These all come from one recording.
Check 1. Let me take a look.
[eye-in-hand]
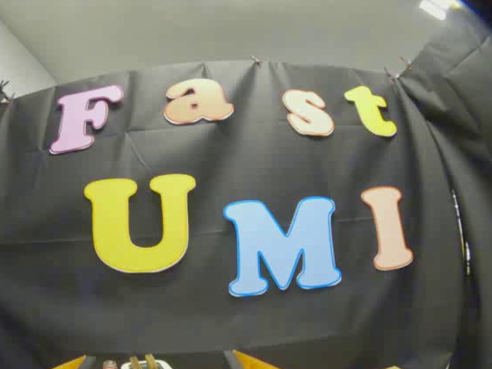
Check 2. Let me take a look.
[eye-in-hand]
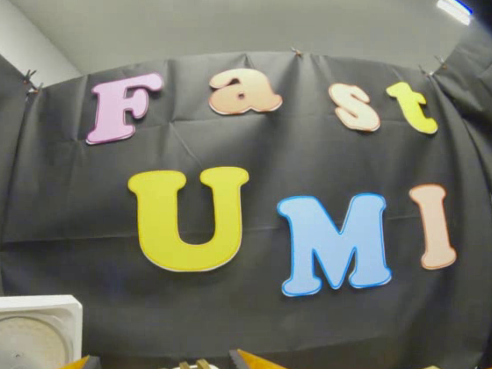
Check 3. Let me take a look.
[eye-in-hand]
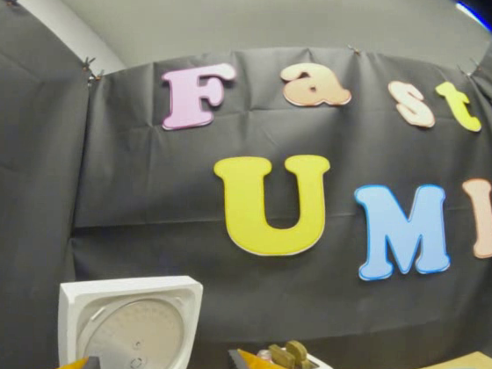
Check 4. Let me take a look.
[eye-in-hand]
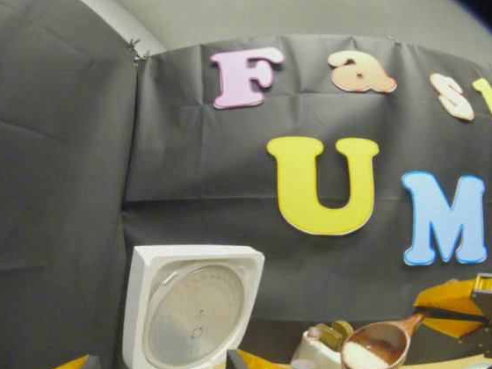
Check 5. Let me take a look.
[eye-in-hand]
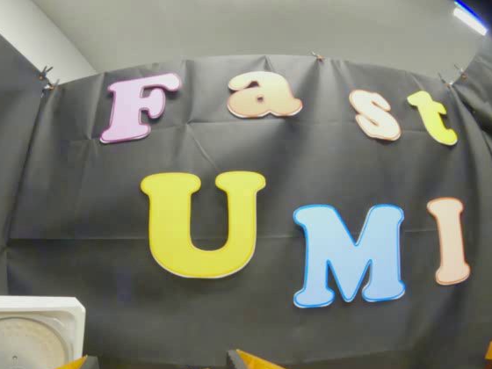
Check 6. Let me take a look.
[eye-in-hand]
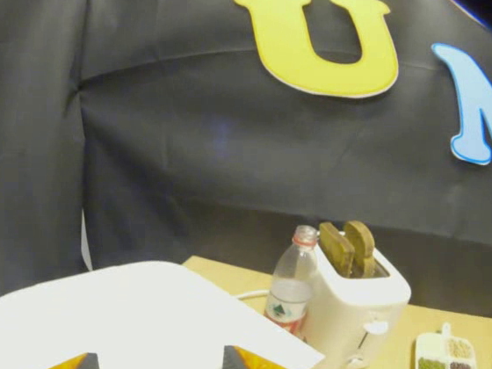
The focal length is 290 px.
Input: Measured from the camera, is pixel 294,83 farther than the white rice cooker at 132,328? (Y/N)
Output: Y
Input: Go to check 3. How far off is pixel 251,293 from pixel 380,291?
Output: 40.8 cm
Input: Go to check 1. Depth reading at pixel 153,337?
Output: 65.7 cm
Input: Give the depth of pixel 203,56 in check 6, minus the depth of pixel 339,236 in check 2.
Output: -21.0 cm
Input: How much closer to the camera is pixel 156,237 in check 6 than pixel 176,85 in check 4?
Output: 41.6 cm
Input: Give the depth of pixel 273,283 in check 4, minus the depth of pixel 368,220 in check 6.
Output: 24.0 cm
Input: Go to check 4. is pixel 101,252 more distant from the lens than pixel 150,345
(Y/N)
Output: Y
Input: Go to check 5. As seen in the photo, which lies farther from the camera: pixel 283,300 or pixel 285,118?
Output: pixel 285,118
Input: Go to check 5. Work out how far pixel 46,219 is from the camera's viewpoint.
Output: 75.1 cm
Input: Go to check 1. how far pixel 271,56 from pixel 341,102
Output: 186.4 cm
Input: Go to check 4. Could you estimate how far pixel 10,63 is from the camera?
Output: 50.4 cm
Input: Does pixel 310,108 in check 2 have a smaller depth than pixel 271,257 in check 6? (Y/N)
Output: N
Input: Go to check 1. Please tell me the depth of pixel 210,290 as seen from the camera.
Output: 74.2 cm
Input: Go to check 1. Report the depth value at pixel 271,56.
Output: 262.0 cm
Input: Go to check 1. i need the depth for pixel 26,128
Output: 93.0 cm
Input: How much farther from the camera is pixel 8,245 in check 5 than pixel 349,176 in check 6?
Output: 15.3 cm
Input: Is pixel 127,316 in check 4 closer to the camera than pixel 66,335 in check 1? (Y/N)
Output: Y
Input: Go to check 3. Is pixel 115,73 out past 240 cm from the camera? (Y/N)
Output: N
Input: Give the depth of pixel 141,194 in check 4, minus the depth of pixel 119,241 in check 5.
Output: 22.3 cm
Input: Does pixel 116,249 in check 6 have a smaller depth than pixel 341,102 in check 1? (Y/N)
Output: Y
